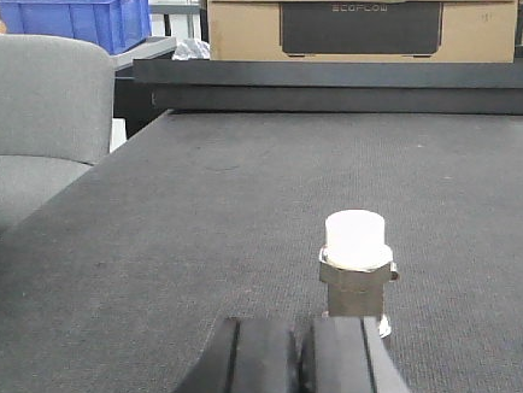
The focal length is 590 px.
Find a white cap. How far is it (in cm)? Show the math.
Position in the image: (354, 247)
Opposite edges: (358, 210), (358, 270)
Size in the image = 270 - 210 = 60 px
Physical size ≈ 3.4 cm
Distance from the camera = focal length · physical size / size in the image = 590 · 3.4 / 60 = 33.4 cm
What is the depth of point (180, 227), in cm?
53.5
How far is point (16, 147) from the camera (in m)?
1.31
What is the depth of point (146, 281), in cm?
44.4
